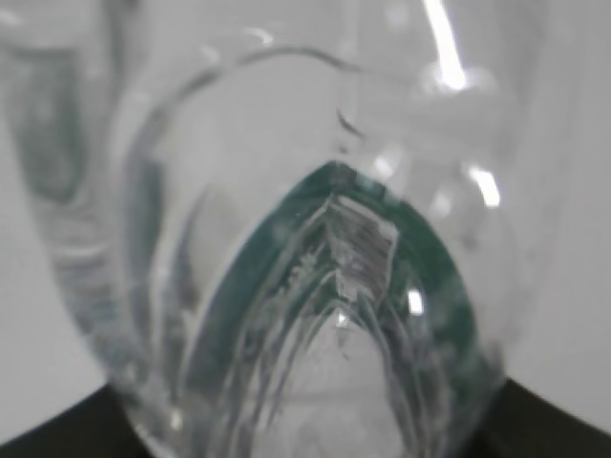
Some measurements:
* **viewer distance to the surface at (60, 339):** 295 millimetres.
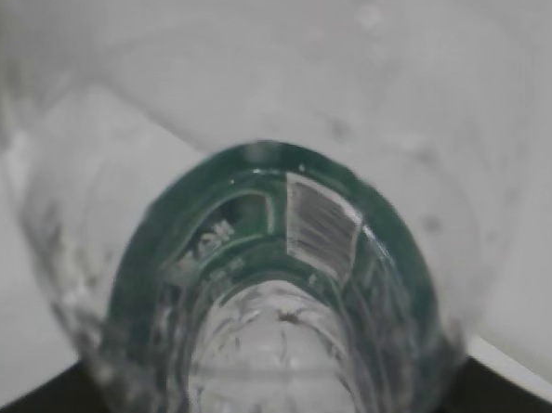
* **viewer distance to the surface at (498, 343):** 433 millimetres.
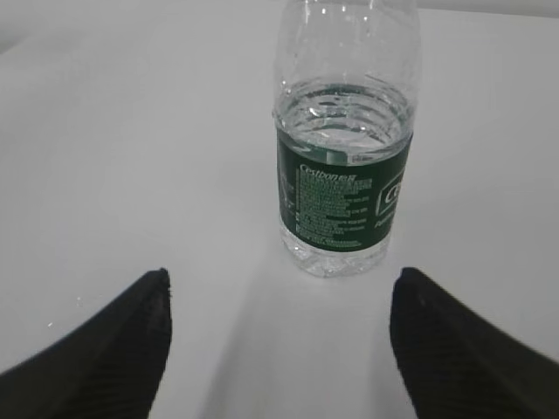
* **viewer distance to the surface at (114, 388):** 80 millimetres.
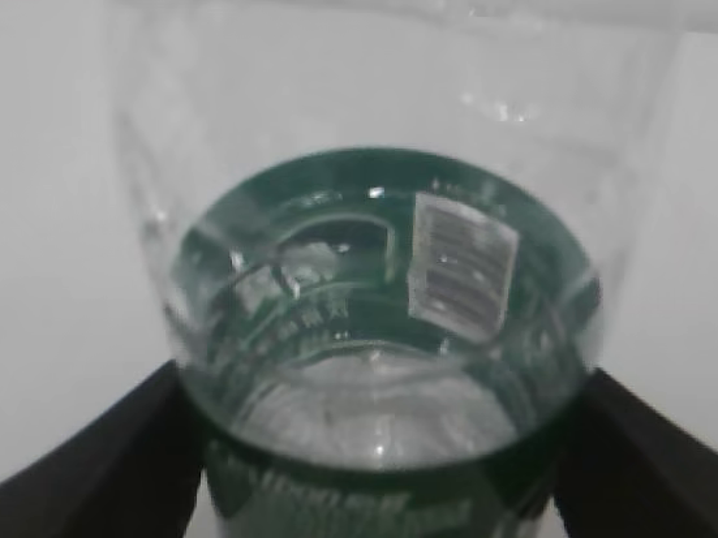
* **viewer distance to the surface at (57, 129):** 269 millimetres.
